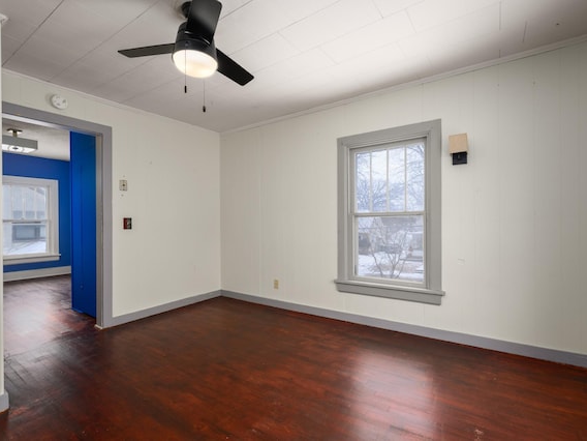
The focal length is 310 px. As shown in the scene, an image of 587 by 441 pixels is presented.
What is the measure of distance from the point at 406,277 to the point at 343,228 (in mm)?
929

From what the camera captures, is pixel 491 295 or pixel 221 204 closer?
pixel 491 295

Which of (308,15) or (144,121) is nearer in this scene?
(308,15)

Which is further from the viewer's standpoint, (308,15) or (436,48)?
(436,48)

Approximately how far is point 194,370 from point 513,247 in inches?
120

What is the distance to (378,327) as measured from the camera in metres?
3.63

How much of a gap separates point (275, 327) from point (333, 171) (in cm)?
205

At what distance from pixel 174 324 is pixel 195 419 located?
6.60 ft

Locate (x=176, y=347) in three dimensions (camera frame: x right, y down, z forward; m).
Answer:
(-1.18, 1.28, 3.15)

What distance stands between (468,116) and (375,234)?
5.13 ft

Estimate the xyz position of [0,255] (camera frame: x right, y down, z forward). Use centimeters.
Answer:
(-206, 24, 219)

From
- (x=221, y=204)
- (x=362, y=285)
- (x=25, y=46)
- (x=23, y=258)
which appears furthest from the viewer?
(x=23, y=258)

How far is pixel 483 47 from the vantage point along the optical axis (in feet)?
8.88

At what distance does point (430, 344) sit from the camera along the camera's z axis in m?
3.16

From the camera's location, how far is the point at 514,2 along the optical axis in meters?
2.16

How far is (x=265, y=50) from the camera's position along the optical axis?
2.71 meters

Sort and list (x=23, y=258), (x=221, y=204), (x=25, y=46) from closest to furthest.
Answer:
(x=25, y=46) → (x=221, y=204) → (x=23, y=258)

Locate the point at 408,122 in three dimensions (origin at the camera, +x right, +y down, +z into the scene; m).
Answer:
(1.26, -1.07, 3.43)

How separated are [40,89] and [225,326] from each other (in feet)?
10.6

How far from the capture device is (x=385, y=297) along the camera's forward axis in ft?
11.8

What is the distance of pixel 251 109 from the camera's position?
4.13 m

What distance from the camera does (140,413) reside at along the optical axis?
2.07 meters

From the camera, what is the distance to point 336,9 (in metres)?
2.22
